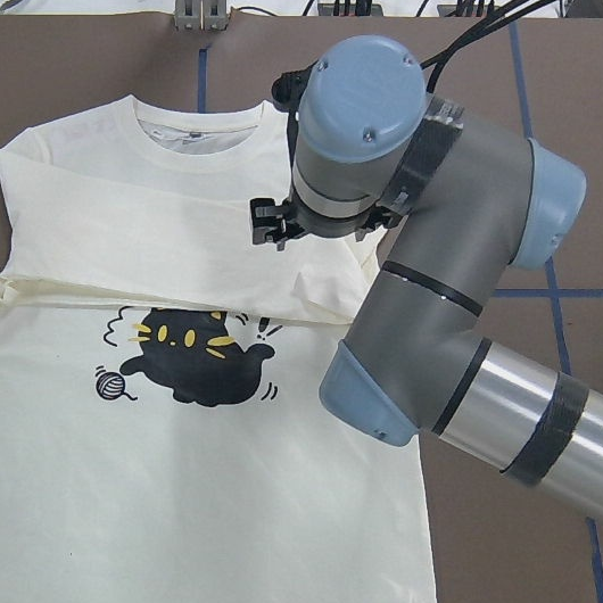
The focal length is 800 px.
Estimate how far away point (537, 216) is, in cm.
50.7
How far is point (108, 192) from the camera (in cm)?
93.7
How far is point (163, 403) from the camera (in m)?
0.849
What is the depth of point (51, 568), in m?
0.787
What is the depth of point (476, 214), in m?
0.510
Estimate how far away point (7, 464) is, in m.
0.825
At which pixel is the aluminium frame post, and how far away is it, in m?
(200, 5), 0.991 m
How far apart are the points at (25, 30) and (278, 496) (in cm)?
68.9
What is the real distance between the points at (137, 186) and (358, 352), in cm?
49.5
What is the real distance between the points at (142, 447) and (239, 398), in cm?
11.6
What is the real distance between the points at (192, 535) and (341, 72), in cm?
46.9
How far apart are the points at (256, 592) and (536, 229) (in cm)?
43.9
